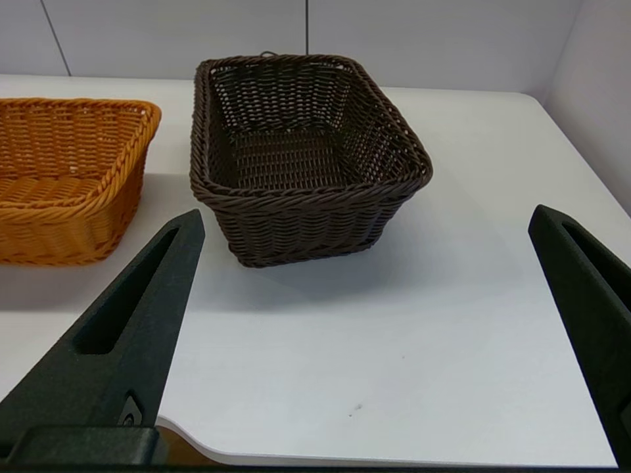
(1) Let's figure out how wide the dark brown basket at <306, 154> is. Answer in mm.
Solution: Approximately 200 millimeters
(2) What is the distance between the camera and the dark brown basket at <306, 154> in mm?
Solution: Approximately 537 millimeters
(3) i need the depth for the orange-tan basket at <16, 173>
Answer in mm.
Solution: Approximately 474 millimeters
